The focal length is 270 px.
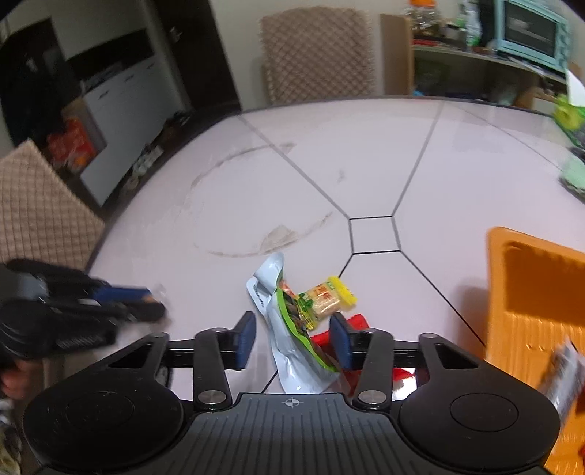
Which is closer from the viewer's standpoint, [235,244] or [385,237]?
[385,237]

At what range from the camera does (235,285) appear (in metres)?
0.249

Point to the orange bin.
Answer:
[533,292]

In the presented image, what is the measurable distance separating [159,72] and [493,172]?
3.073 m

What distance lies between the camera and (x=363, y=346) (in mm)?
94

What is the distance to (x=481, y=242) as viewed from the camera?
8.90 inches

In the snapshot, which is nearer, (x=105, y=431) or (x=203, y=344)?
(x=105, y=431)

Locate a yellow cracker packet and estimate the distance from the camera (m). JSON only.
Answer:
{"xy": [327, 298], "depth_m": 0.208}

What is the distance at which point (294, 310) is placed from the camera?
0.192 m

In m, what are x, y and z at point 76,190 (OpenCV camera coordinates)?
(-1.582, -0.455, 1.507)

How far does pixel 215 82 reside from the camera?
2429mm

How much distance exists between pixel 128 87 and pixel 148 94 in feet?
0.997

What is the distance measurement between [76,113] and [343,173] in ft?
7.343

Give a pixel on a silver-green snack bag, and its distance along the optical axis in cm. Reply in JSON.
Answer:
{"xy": [293, 350], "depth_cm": 18.3}

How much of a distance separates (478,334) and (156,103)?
2991 millimetres

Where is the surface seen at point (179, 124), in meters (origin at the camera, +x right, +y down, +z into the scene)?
(-1.169, -1.327, 2.438)

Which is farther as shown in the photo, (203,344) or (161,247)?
(161,247)

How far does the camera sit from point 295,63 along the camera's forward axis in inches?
35.16

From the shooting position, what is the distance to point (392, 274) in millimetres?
226

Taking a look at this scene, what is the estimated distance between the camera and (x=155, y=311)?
20.7cm
